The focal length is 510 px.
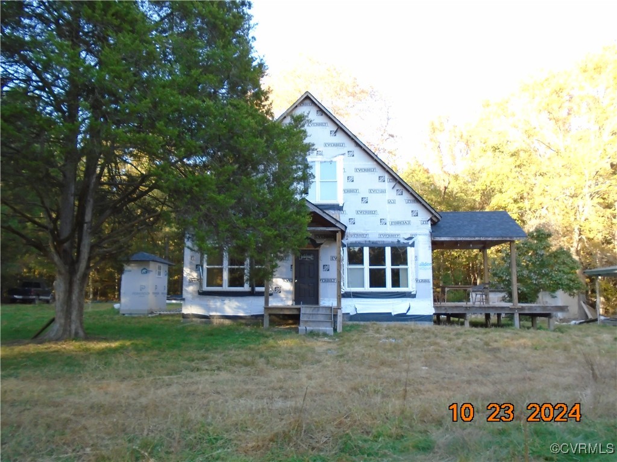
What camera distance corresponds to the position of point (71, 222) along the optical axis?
12.6 metres

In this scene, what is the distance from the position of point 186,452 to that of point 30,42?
779 centimetres

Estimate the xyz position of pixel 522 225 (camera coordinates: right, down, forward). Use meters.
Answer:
(12.35, -0.30, 29.62)

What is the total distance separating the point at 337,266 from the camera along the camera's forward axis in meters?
17.0

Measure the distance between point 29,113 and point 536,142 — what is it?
2835 cm

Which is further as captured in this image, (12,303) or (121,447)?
(12,303)

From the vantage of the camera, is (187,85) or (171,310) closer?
(187,85)

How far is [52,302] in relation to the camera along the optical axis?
31125 mm

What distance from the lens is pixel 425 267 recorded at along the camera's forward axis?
18781mm

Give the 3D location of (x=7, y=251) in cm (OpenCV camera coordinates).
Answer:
(-696, 48, 1189)

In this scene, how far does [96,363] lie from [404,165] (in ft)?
93.5

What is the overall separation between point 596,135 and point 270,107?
67.5 ft

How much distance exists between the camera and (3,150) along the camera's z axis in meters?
9.35

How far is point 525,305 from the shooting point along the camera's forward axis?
1833 centimetres

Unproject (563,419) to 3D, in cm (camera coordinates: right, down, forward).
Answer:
(313, 232, 632)

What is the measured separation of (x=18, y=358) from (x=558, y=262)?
2153 cm

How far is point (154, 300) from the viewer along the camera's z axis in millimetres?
24625

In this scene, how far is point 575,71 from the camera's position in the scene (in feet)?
90.8

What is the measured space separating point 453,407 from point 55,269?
10726mm

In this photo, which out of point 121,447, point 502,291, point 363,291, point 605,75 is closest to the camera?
point 121,447

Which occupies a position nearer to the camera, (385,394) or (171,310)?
(385,394)

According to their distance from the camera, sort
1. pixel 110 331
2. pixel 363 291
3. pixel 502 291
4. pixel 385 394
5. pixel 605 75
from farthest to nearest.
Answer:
1. pixel 605 75
2. pixel 502 291
3. pixel 363 291
4. pixel 110 331
5. pixel 385 394

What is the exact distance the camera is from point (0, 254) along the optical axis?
37.1ft
